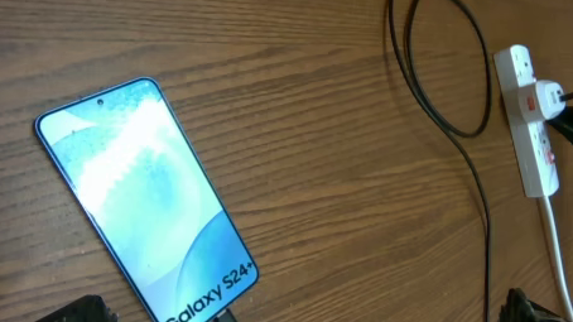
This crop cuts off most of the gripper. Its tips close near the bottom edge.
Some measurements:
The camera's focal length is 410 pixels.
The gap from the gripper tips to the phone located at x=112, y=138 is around 0.20m.
